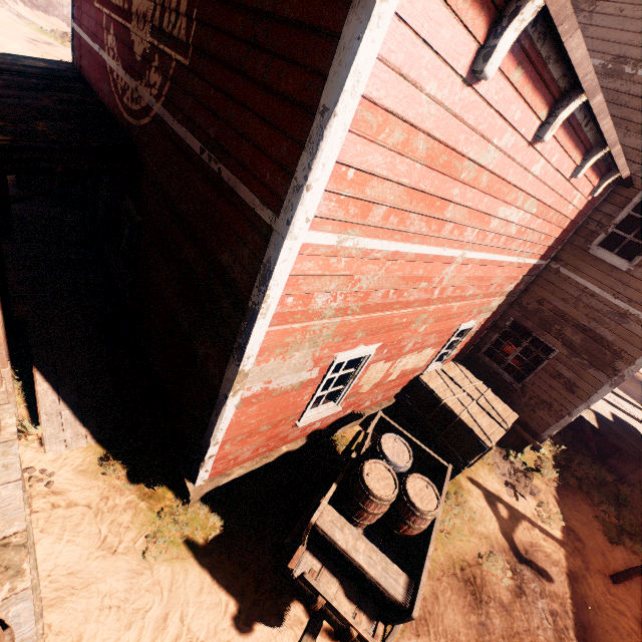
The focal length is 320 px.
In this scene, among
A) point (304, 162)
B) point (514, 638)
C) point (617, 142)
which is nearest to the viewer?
point (304, 162)

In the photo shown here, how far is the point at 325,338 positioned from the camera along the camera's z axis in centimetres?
400

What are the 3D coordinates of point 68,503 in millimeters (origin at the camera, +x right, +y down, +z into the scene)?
(-3715, 2681, 4727)

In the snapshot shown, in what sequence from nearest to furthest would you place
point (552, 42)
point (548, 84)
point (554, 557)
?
point (552, 42) < point (548, 84) < point (554, 557)

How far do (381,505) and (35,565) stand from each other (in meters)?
3.81

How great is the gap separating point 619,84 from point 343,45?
9.02 metres

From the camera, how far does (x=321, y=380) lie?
187 inches

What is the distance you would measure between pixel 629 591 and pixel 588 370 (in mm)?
5135

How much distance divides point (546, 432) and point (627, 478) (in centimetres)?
511

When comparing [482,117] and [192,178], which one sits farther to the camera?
[192,178]

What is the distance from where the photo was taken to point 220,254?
3.38 m

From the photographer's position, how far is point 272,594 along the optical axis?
4832mm

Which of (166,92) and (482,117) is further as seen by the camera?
(166,92)

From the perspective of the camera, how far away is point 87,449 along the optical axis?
5.34 m

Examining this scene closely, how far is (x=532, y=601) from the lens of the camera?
20.9 ft

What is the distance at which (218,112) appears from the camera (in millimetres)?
3127

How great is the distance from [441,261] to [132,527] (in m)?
5.95

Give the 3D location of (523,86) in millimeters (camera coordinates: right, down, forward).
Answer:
(1898, -2199, 3014)

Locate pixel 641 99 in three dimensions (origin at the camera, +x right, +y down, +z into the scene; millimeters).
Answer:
(6888, -4753, 6898)

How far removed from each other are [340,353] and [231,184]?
252 centimetres

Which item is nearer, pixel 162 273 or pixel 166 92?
pixel 166 92

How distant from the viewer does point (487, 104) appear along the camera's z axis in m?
2.91

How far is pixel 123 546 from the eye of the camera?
4.58 meters
